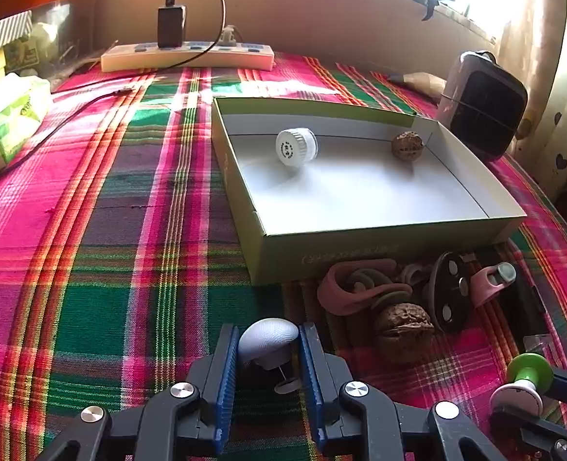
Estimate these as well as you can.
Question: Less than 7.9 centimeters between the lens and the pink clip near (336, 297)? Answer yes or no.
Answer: no

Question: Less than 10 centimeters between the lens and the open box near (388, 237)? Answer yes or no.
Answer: no

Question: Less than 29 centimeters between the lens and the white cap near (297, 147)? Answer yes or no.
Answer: yes

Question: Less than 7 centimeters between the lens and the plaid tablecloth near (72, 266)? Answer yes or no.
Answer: no

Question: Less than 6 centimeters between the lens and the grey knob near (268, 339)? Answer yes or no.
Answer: no

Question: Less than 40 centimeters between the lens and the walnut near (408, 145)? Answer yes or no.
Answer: yes

